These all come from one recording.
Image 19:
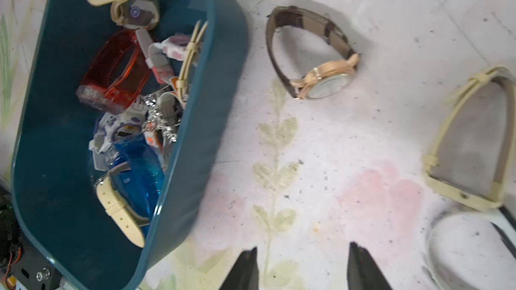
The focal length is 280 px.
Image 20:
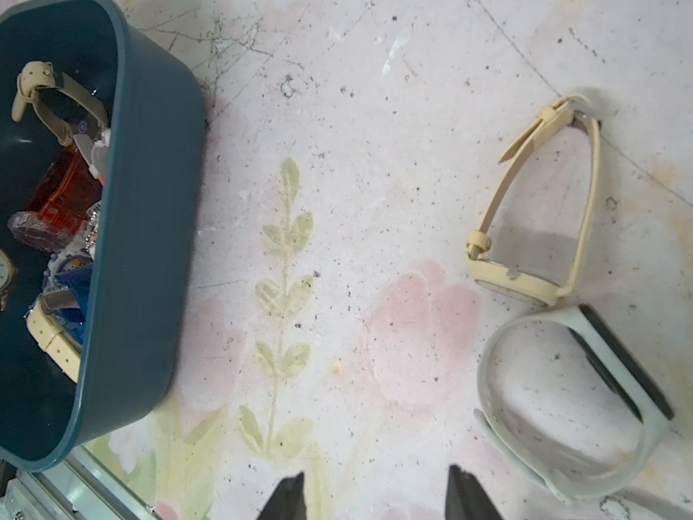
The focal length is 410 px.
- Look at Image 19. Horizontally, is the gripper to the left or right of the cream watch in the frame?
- left
